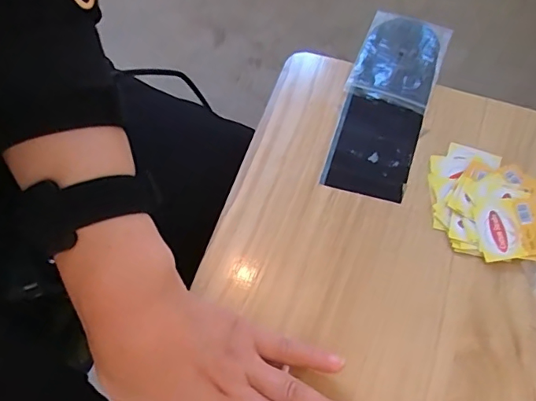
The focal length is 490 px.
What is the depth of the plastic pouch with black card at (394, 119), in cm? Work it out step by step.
Endpoints: (411, 17), (359, 193)
Real span ≈ 14.4 cm
Apparent span = √((411 − 359)² + (193 − 17)²) = 184 px
Depth = focal length × real span / apparent span = 490 × 14.4 / 184 = 38.3 cm
